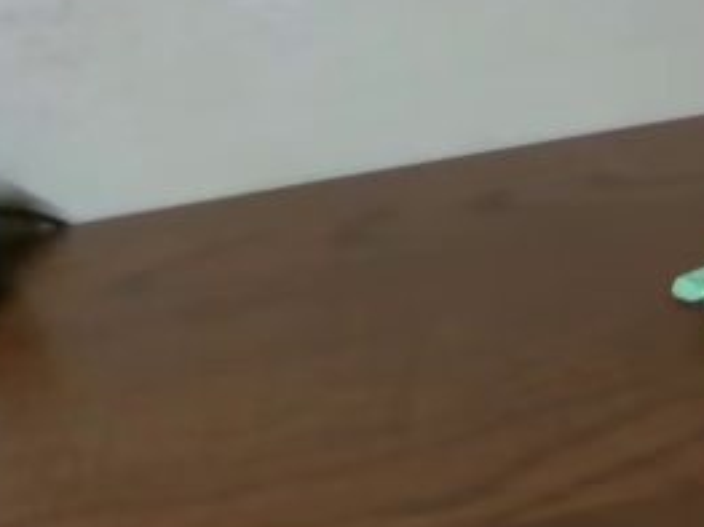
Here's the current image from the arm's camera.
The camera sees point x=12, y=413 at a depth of 43.1 centimetres.
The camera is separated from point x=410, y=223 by 53.2 centimetres.
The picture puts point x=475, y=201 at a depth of 54.2 centimetres.
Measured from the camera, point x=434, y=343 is 41.9 centimetres away.
